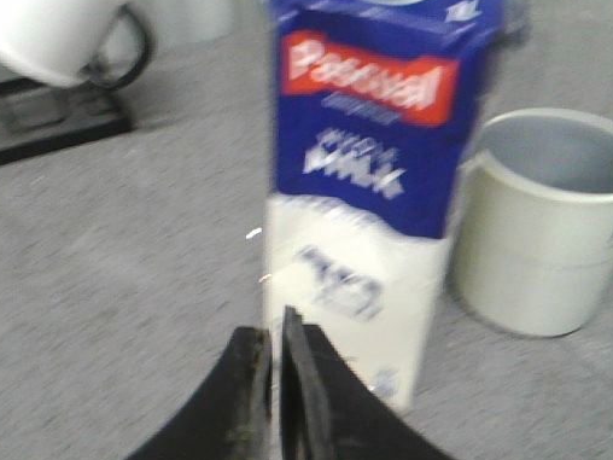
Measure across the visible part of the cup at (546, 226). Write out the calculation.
Actual size ≈ 12.0 cm
Endpoints: (513, 332), (583, 113)
Size in the image = sqrt((583 - 513)^2 + (332 - 113)^2) = 230 px
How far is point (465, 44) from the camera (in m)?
0.174
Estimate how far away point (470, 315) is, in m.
0.331
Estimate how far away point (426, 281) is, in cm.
23.2
